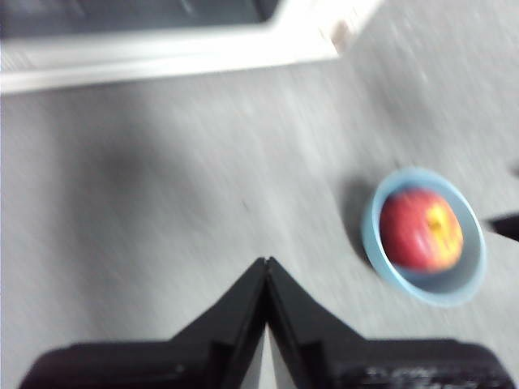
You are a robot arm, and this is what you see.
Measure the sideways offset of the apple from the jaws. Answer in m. 0.140 to the right
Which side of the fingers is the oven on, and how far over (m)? 0.077 to the left
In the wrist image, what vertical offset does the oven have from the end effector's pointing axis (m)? 0.078 up
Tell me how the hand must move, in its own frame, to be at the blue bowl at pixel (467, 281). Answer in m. 0.185 to the right / 0.124 down / 0.187 forward
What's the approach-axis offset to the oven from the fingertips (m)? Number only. 0.244
